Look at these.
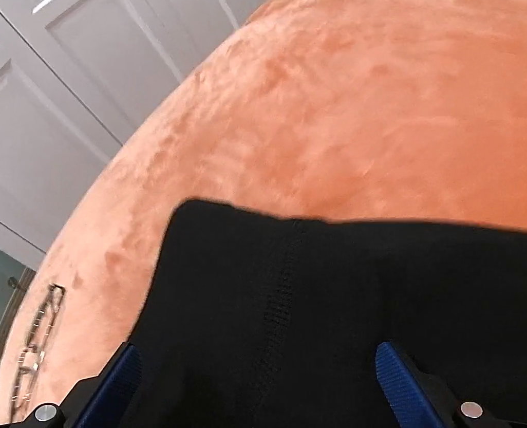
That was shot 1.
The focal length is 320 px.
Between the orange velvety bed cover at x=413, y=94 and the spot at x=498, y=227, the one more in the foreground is the spot at x=498, y=227.
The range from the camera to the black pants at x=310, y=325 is 0.13 m.
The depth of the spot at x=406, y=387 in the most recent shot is 0.08 m.
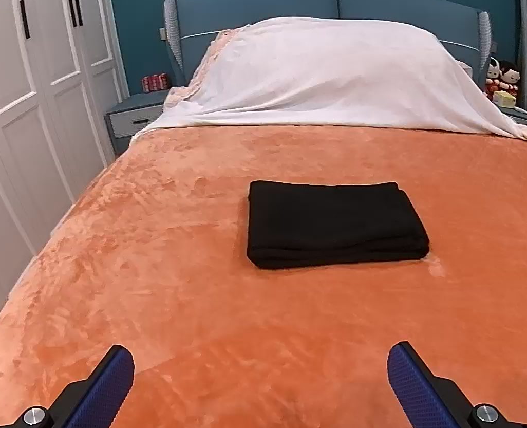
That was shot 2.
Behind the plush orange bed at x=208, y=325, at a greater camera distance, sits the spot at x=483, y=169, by 0.35 m.
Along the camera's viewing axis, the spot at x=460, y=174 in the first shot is 0.16 m out.
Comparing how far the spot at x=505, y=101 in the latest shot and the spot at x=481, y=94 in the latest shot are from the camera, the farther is the spot at x=505, y=101 in the latest shot.
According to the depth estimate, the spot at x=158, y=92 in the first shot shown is 0.95 m from the camera.
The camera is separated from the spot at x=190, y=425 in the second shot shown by 0.28 m.
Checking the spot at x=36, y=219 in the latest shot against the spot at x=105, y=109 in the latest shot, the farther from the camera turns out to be the spot at x=105, y=109 in the latest shot.
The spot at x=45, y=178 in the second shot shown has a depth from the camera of 1.21 m.
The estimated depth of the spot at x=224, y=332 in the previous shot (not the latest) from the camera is 0.14 m.
